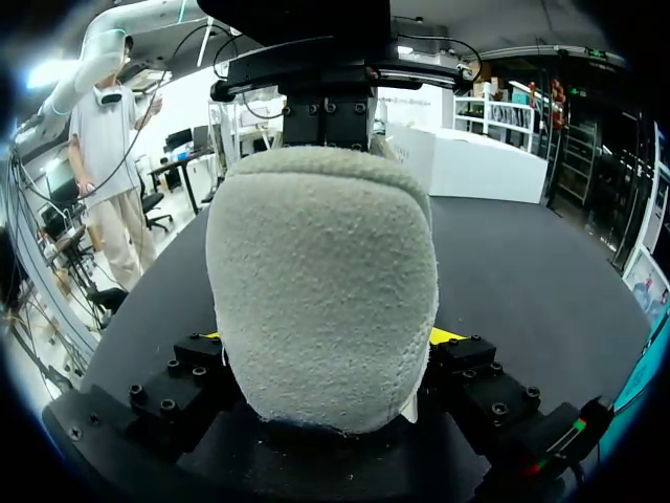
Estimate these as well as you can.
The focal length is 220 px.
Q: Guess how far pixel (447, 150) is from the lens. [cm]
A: Approximately 28.9 cm
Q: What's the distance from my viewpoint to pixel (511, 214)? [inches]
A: Approximately 11.0 in
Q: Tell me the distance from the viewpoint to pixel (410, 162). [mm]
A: Approximately 415 mm
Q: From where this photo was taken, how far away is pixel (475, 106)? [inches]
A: Approximately 123.2 in
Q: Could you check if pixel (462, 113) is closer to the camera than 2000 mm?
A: No
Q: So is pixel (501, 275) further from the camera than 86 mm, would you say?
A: Yes
